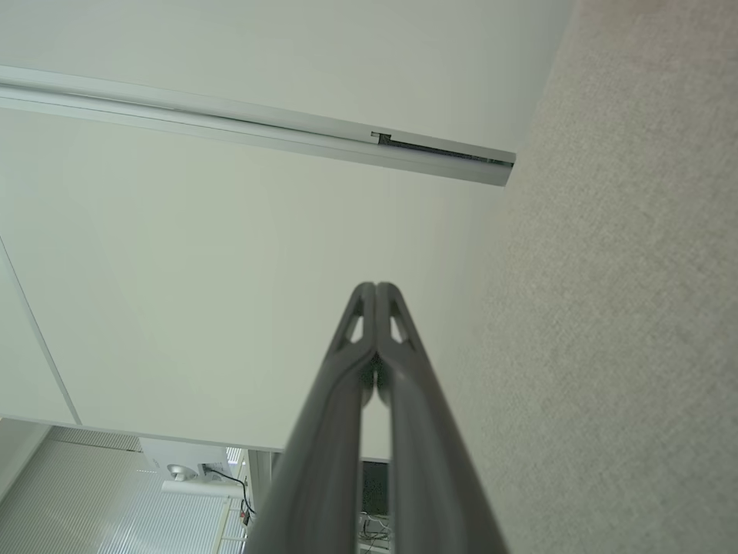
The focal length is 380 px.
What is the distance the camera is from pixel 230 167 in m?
0.70

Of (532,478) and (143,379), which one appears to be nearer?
(532,478)

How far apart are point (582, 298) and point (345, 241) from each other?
59.4cm

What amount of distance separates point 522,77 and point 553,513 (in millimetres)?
608

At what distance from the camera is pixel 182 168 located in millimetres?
703

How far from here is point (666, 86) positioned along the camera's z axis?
18.0 centimetres

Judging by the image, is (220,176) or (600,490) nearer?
(600,490)

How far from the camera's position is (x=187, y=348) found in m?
0.99

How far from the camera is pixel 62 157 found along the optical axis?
2.292ft

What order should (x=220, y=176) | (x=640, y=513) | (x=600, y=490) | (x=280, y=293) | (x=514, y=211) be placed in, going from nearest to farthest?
(x=640, y=513)
(x=600, y=490)
(x=514, y=211)
(x=220, y=176)
(x=280, y=293)

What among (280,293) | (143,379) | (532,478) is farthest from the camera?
(143,379)

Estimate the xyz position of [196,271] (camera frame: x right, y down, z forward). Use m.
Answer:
(-0.383, -0.012, 0.845)

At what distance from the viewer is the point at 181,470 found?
117.5 cm

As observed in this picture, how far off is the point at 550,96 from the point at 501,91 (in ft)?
1.05

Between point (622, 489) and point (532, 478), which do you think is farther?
point (532, 478)

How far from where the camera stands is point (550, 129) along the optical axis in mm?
309

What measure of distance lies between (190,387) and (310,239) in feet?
2.04

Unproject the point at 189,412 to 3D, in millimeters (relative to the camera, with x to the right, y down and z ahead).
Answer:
(-544, 409, 1151)

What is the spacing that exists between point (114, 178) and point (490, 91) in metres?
0.70

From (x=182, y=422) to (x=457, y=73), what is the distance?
1.22 m

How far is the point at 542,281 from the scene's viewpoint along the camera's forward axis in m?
0.27

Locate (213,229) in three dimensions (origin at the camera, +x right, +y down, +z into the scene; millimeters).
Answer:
(-319, -97, 779)

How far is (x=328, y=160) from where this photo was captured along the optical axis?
0.68 m
